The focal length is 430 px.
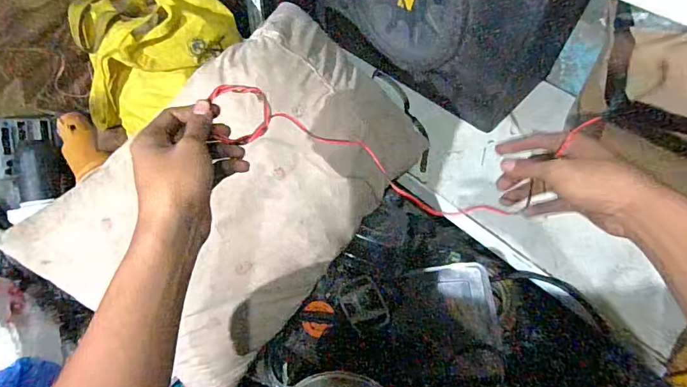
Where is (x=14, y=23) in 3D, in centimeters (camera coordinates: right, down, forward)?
(-56.3, -28.9, 68.0)

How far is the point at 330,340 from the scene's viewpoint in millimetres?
730

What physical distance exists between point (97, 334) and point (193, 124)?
0.18 metres

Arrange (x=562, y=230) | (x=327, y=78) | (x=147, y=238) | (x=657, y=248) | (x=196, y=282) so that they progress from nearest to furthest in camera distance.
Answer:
(x=147, y=238)
(x=657, y=248)
(x=196, y=282)
(x=327, y=78)
(x=562, y=230)

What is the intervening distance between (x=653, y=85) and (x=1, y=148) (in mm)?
1126

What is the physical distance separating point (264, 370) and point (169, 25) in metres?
0.56

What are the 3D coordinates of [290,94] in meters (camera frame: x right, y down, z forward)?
(-0.080, -0.146, 0.618)

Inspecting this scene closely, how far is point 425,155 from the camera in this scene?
80.6 centimetres

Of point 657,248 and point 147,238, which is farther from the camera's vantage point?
point 657,248

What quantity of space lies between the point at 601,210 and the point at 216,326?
0.50 meters

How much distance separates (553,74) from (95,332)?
36.66 inches

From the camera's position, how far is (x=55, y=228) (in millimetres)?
551

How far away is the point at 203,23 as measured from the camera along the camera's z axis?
0.64 meters

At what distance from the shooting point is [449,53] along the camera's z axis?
0.79 metres

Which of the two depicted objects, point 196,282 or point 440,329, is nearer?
point 196,282

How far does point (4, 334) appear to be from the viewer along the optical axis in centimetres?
56.7

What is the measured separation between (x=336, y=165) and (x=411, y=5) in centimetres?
37.1

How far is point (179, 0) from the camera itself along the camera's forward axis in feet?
2.16

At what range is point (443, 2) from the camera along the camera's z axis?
73.6 cm

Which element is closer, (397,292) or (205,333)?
(205,333)

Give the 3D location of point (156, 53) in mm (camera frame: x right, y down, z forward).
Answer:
(-278, -207, 608)

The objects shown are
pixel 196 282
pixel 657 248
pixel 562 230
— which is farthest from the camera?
pixel 562 230

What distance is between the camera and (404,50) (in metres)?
0.85
